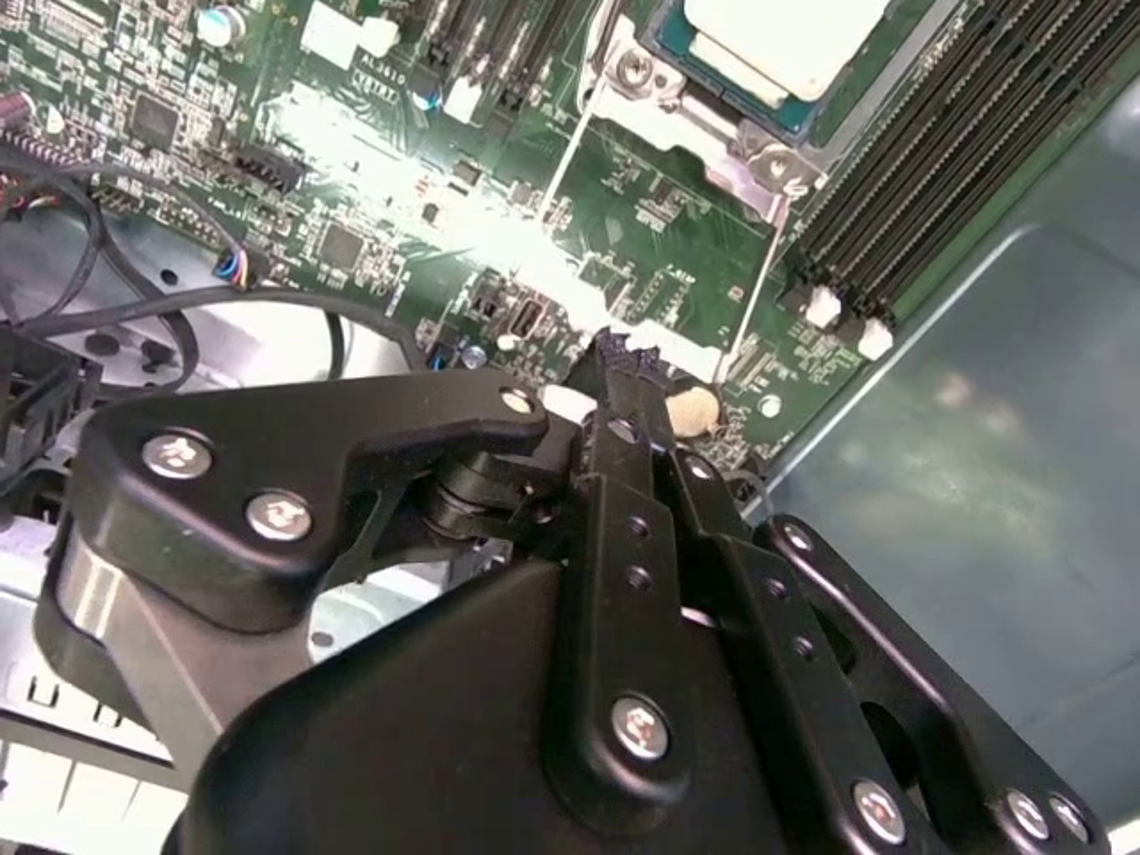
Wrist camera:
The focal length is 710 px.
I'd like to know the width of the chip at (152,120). 1.2 cm
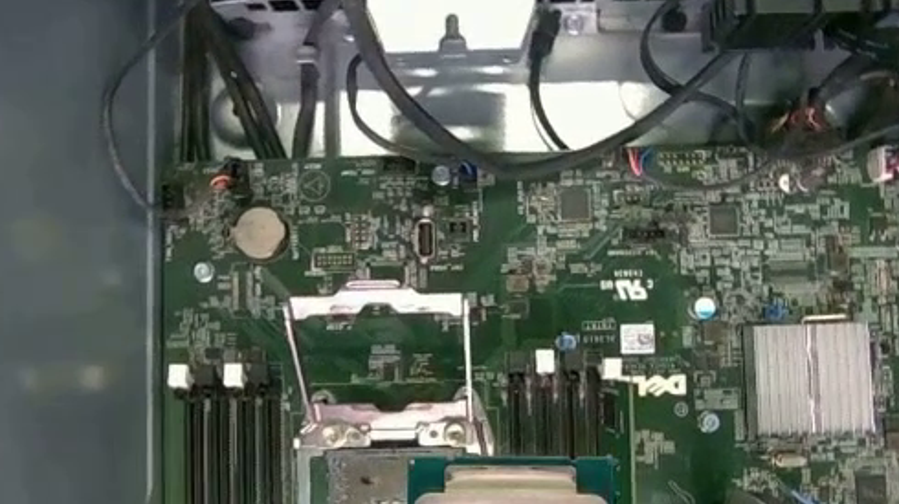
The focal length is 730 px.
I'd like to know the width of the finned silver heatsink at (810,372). 4.7 cm
